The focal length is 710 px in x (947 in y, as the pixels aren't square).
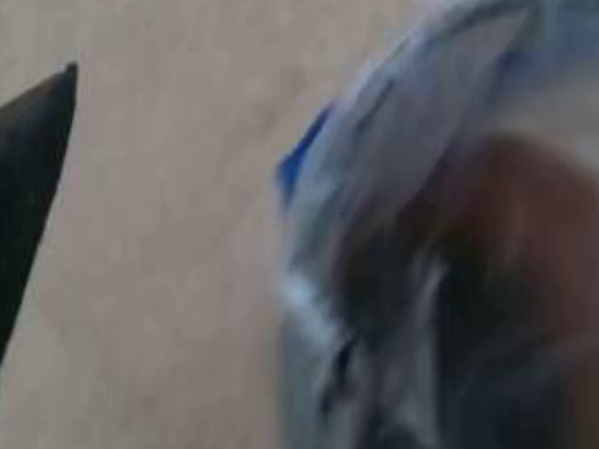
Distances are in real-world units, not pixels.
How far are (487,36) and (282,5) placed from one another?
0.278 meters

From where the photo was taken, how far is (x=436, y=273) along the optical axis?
0.437 m

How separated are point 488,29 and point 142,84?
1.016ft

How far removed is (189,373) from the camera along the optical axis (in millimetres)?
497

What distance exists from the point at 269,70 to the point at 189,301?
5.66 inches

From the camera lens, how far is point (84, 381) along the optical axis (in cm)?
49.0

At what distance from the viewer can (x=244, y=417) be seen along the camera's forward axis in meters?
0.497

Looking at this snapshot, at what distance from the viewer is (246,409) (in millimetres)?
498

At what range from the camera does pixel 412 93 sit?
293 millimetres

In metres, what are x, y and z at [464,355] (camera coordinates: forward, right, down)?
(0.439, 0.100, 0.058)

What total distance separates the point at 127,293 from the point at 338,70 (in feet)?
0.659

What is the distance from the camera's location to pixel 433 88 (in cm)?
30.4

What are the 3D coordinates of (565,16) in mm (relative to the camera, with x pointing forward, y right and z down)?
(296, 114, -67)

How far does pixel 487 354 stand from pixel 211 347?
0.613 ft

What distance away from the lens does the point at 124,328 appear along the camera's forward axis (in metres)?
0.498

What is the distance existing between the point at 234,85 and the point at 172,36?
5.7cm

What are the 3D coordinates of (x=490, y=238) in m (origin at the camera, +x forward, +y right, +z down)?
(0.411, 0.110, 0.005)

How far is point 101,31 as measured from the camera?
1.753 ft
